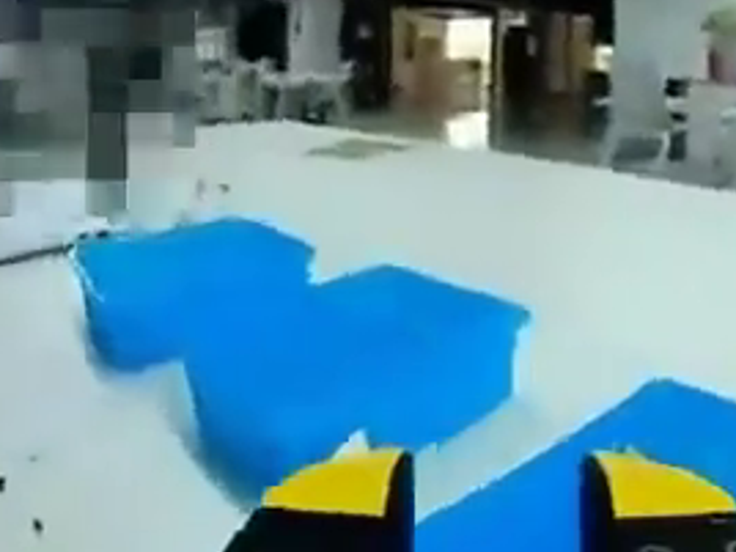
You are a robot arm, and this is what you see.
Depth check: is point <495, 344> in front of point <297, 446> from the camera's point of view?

nope

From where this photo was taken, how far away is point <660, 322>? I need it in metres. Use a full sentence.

The distance from the camera to point <660, 322> is 0.400 m.

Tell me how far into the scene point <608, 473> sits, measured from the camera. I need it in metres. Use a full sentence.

Point <608, 473> lies at roughly 0.095 m from the camera.

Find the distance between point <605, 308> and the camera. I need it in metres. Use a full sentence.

By my estimate, point <605, 308> is 0.432 m from the camera.

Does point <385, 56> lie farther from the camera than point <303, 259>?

yep

